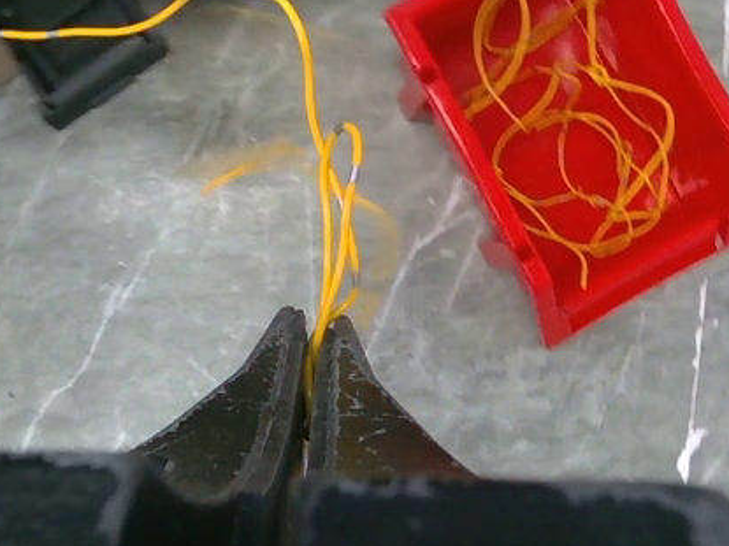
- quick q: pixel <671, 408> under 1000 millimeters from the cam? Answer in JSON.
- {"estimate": true}
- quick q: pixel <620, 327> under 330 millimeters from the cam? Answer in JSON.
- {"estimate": false}
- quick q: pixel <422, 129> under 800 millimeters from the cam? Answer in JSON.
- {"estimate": true}
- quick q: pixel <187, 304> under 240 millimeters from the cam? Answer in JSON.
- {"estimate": false}
